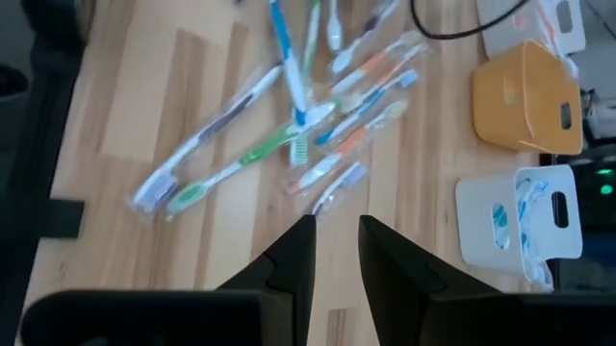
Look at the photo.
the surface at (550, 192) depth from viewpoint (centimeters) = 49.6
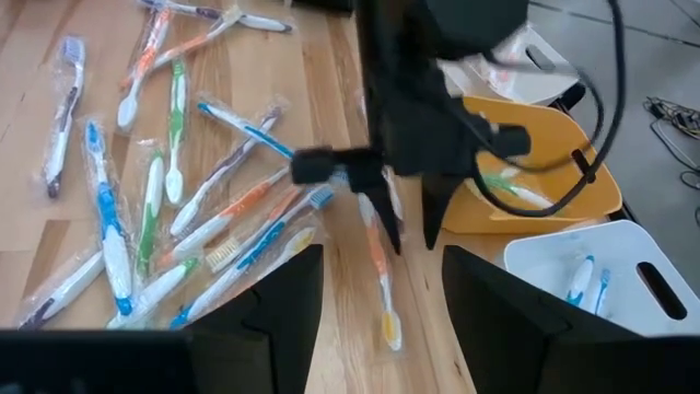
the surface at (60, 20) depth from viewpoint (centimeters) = 37.5
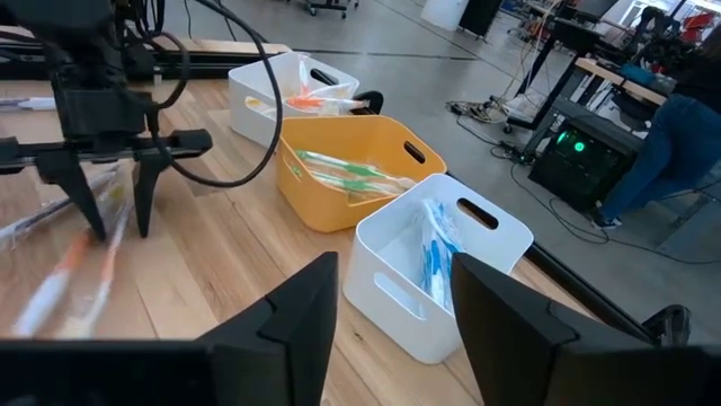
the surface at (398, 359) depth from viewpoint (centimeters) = 33.6
